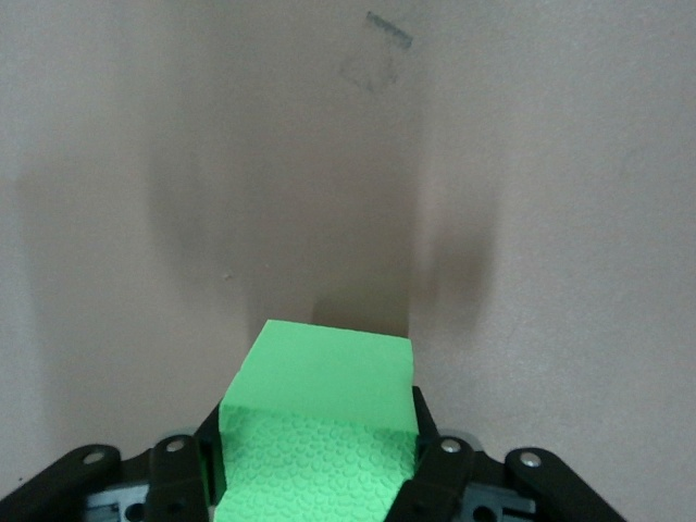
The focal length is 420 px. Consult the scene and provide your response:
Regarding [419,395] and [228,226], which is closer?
[419,395]

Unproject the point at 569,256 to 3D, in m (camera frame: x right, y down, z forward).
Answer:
(0.083, -0.004, 0.160)

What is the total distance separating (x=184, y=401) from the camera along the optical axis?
208mm

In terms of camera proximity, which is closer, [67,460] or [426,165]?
[67,460]

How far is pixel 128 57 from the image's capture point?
17.7 centimetres

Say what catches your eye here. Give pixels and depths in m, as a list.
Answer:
- green block [321, 424]: 0.118 m

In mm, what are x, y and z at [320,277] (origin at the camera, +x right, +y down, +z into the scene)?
(-13, 5, 180)

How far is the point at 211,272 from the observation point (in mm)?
190

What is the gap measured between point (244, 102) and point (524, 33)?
0.357 ft

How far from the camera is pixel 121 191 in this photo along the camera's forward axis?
0.191m

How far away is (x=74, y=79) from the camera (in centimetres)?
18.4

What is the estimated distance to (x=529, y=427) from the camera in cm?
17.7

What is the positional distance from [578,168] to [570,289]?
0.046m

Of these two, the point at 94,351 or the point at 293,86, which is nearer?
the point at 293,86

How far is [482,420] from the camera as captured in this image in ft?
0.591

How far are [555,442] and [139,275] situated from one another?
7.85 inches

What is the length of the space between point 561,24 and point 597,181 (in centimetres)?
5.6

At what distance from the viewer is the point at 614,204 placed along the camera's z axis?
0.153 meters
